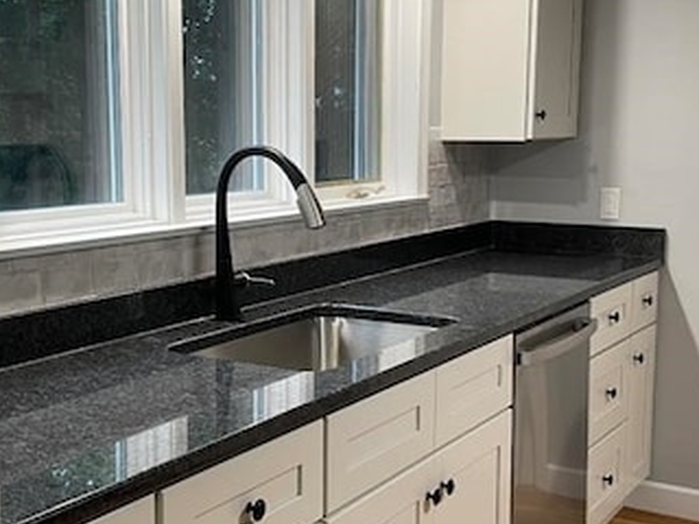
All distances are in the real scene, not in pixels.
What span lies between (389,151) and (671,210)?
1047 mm

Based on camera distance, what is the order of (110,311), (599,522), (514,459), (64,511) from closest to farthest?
(64,511) → (110,311) → (514,459) → (599,522)

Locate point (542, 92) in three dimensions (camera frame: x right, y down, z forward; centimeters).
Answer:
(65, -57, 356)

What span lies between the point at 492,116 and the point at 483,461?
143cm

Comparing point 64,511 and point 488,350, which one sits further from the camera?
point 488,350

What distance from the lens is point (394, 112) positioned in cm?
350

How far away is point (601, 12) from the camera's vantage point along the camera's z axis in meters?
3.81

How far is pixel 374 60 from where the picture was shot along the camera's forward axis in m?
3.48

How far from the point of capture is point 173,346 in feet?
7.15

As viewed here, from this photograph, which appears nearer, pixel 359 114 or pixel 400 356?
pixel 400 356

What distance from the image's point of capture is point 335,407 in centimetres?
184

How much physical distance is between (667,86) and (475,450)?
185 cm

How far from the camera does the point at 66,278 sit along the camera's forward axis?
6.93ft

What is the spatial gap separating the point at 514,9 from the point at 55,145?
180cm

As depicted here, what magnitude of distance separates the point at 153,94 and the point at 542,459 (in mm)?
1404

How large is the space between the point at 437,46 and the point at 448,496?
178 cm

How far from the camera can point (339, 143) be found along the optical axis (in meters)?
3.34

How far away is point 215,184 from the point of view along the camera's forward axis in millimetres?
2767

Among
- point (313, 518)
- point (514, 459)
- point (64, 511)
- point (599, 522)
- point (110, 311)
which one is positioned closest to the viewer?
point (64, 511)

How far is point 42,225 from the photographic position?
2172 millimetres

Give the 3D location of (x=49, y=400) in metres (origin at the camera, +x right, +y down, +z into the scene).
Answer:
(-0.52, 0.24, 1.73)

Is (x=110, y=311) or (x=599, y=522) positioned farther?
(x=599, y=522)

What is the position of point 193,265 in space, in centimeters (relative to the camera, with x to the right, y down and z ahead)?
(-38, 1, 248)
